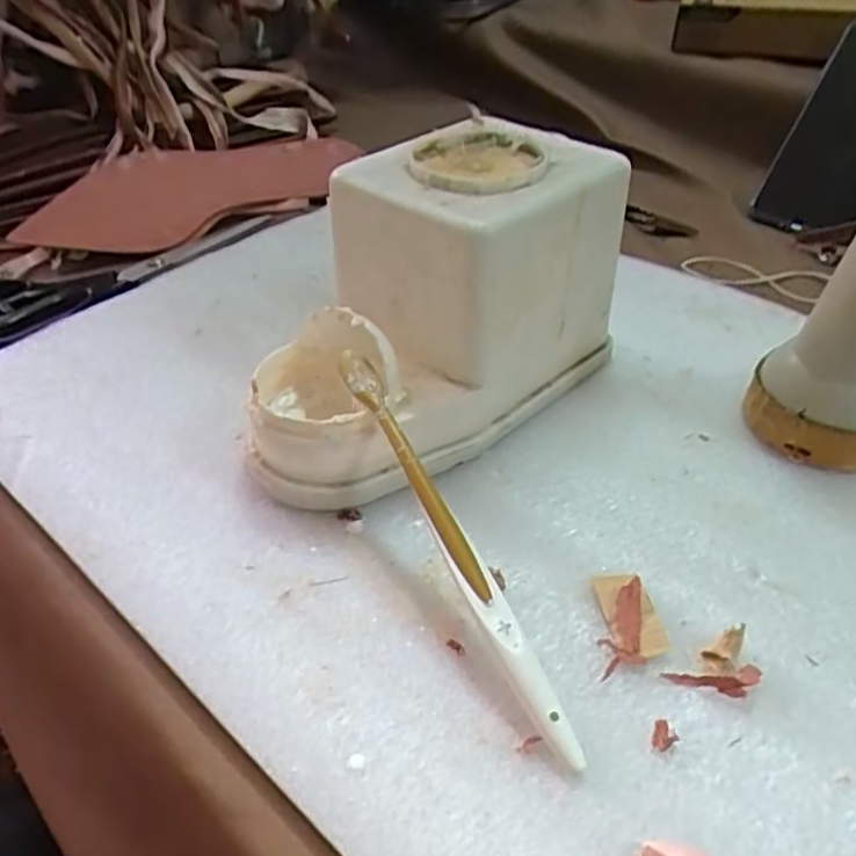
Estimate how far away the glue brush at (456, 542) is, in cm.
28.7
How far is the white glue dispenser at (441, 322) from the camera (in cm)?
35.8
